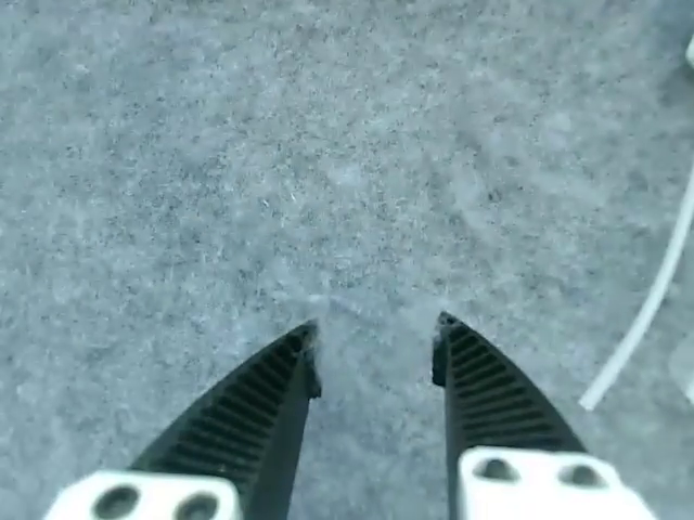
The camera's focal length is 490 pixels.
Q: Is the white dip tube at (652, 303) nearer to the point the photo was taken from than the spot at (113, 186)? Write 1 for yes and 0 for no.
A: 1
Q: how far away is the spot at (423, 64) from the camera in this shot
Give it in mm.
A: Around 160 mm.
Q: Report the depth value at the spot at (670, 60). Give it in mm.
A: Around 144 mm.
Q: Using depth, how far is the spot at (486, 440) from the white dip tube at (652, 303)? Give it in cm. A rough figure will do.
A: Around 8 cm.
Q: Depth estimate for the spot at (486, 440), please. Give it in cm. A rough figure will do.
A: Around 9 cm.
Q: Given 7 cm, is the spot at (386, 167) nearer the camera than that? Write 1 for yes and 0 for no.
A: 0
